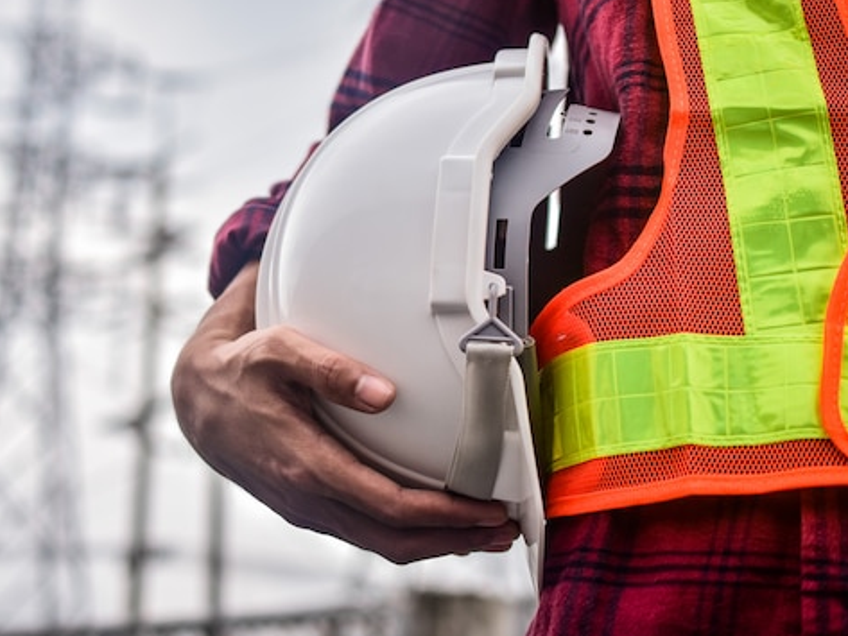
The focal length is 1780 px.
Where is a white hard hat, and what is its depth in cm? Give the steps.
Location: (432, 266)
Edges: (415, 484), (450, 72)
Span in the image = sqrt((450 - 415)^2 + (484 - 72)^2) = 413 px
Real span ≈ 23.7 cm
Depth = focal length * real span / span in the image = 1780 * 23.7 / 413 = 102.1 cm
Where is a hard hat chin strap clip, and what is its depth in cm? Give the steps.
Location: (493, 326)
Edges: (493, 283), (493, 341)
Span in the image = 341 - 283 = 58 px
Real span ≈ 3.1 cm
Depth = focal length * real span / span in the image = 1780 * 3.1 / 58 = 95.1 cm
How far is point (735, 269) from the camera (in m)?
0.966
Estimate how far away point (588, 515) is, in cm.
98.9
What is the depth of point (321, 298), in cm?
103.3
